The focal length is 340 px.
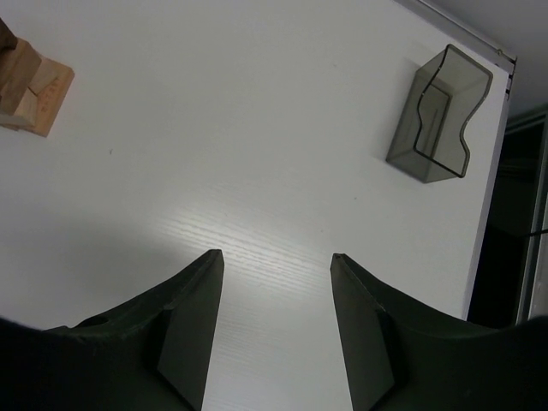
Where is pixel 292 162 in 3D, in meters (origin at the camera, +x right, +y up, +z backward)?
(0.015, 0.058, -0.415)

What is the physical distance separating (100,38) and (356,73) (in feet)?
1.03

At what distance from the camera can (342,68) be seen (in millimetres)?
450

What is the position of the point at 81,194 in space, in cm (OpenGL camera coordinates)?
(-20.3, 1.5, -34.2)

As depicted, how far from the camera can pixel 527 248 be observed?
0.61 metres

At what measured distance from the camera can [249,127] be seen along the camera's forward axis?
403 mm

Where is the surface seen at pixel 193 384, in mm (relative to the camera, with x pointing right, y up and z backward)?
(-25, -51, -97)

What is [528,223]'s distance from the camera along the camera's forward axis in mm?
625

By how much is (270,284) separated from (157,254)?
0.426 feet

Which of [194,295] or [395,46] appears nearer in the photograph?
[194,295]

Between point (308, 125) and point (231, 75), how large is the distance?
111 millimetres

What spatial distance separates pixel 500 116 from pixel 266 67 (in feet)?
1.29

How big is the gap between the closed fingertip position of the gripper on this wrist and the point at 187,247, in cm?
24.1

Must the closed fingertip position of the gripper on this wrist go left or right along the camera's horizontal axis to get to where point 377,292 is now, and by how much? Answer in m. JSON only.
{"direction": "right", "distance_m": 0.030}

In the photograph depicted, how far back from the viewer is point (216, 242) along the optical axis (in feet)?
1.24

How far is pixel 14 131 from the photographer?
1.081 ft

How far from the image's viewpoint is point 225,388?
1.197ft

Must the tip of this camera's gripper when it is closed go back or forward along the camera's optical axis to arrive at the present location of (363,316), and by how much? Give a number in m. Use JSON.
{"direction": "back", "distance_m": 0.062}

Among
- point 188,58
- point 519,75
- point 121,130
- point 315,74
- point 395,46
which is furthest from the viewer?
point 519,75

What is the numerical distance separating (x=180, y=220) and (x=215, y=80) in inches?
6.70

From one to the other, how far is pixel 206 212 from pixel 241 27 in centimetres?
23.3

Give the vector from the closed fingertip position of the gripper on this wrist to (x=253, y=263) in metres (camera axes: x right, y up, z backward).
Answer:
(-0.027, -0.040, -0.239)

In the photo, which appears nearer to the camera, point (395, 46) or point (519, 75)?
point (395, 46)

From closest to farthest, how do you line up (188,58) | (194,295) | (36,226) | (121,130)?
(194,295)
(36,226)
(121,130)
(188,58)

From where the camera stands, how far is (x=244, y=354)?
0.37 m

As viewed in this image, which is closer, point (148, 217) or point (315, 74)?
point (148, 217)

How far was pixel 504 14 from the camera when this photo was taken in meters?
0.53
